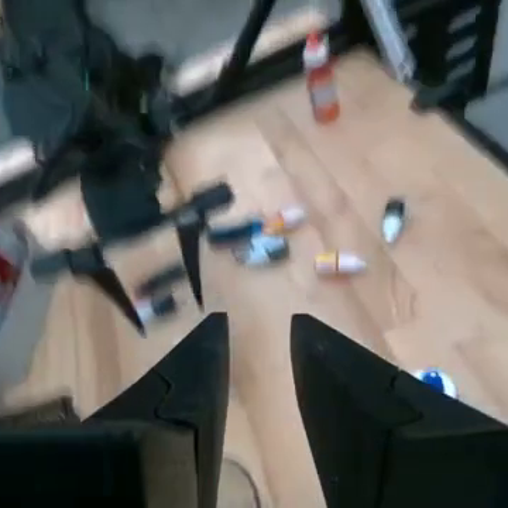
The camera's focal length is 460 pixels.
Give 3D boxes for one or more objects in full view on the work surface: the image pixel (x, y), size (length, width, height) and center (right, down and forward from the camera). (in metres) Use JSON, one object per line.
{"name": "small white orange bottle", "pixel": [332, 263], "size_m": [0.047, 0.018, 0.018], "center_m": [0.086, 0.011, 0.462]}

